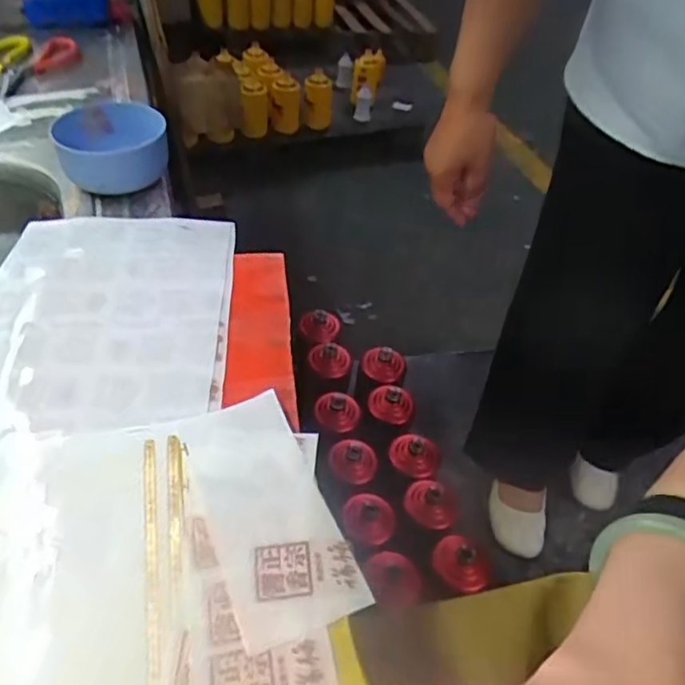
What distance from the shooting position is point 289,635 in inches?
12.59

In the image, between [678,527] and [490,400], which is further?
[490,400]

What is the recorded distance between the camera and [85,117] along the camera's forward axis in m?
0.647

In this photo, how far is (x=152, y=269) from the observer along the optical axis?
54.2 centimetres

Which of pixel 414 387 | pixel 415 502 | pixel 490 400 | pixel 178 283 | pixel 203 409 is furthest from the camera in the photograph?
pixel 414 387

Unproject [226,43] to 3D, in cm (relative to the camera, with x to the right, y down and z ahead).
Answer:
(-41.2, -106.2, 215.6)

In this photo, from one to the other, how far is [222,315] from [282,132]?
1.879 m

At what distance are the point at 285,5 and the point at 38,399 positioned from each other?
248.4cm

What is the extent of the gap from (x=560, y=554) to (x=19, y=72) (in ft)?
3.685

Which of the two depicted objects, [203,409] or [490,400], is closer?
[203,409]

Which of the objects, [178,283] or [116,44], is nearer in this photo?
[178,283]

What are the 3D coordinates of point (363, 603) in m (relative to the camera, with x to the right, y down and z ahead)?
(0.012, 0.143, 0.331)

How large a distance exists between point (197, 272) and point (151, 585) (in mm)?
273

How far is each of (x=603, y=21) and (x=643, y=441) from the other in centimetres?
84.4

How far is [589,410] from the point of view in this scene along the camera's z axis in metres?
1.170

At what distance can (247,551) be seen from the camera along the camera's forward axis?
351 mm

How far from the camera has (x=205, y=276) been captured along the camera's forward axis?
52.1 cm

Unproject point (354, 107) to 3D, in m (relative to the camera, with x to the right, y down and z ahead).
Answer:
(0.051, -0.976, 2.519)

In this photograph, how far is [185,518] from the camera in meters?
0.363

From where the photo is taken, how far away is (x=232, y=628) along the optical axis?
322 millimetres

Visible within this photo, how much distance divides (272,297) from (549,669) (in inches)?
13.85

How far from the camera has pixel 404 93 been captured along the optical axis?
256.2 centimetres

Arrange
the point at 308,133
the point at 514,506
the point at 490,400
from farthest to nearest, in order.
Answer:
the point at 308,133 → the point at 490,400 → the point at 514,506
